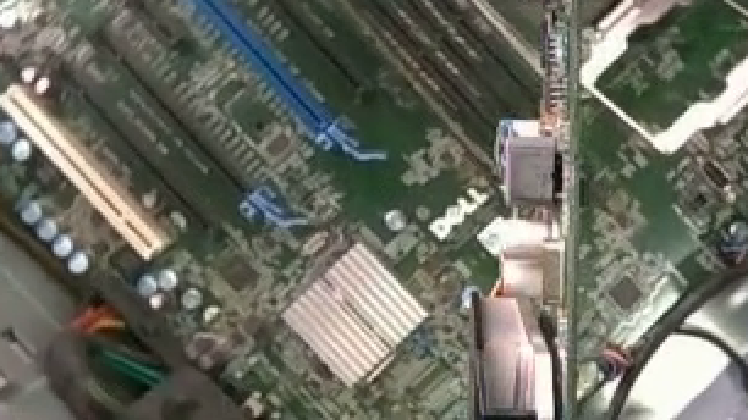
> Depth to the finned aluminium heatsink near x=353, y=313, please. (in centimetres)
38.3 cm
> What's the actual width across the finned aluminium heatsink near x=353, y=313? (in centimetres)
4.3 cm
